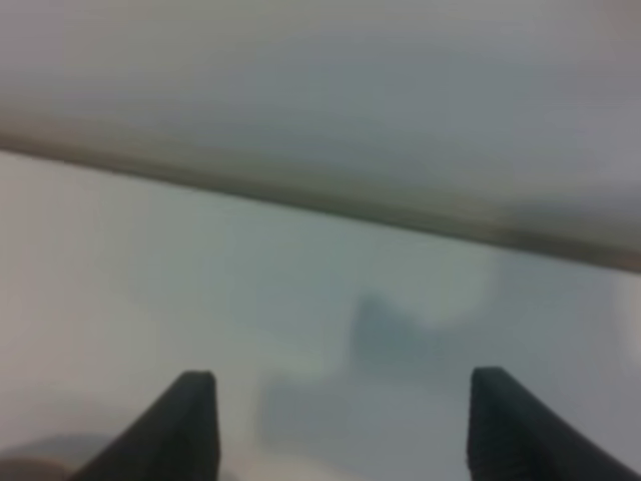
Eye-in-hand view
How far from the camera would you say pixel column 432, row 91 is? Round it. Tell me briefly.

Looks like 0.26m.

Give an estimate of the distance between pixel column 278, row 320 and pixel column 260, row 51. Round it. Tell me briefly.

Approximately 0.11m.

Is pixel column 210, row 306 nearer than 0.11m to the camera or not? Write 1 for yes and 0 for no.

0

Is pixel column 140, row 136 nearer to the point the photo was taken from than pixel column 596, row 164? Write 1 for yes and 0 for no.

0

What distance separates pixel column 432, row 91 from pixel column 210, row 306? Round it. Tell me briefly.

Around 0.13m.

